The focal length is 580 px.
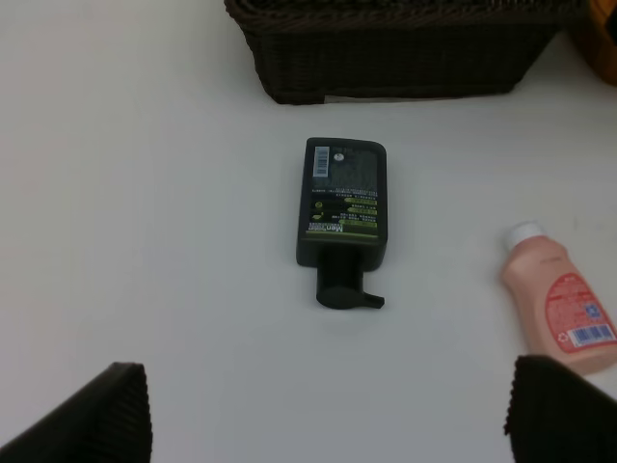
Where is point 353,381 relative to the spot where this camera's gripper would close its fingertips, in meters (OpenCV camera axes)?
(0.023, 0.065, 0.258)

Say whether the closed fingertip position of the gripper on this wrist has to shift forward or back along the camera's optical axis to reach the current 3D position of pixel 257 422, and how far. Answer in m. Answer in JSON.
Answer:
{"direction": "forward", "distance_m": 0.240}

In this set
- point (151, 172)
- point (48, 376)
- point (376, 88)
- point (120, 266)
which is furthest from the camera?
point (376, 88)

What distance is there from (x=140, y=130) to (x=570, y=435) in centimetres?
45.8

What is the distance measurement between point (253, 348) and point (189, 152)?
184 mm

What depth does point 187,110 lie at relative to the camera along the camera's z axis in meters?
0.513

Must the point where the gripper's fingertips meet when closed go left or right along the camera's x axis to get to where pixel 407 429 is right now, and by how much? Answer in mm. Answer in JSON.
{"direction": "right", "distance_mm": 55}

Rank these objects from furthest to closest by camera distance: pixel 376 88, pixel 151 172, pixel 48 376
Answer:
pixel 376 88 → pixel 151 172 → pixel 48 376

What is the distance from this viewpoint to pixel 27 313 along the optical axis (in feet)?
1.295

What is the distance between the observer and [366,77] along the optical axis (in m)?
0.505

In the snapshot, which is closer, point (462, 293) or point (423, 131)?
point (462, 293)

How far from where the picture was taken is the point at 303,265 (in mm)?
429

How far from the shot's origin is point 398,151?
0.503m

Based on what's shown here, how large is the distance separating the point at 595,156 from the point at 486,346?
222 millimetres

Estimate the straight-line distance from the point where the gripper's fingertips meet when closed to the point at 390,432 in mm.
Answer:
262

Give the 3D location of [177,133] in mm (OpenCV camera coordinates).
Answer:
(-115, -86, 497)

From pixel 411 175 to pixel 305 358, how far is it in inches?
7.36

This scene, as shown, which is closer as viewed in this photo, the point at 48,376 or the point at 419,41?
the point at 48,376

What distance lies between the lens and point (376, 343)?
0.398m

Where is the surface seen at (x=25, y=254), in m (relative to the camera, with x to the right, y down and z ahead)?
(-0.205, 0.013, 0.421)

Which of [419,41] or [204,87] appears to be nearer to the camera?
[419,41]

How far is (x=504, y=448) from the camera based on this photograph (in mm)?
364

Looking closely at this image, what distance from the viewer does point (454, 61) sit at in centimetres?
49.8

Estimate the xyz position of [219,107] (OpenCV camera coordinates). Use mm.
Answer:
(-83, -113, 518)

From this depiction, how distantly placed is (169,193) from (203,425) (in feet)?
0.609

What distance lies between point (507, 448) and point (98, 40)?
48.9 cm

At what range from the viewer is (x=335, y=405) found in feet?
1.222
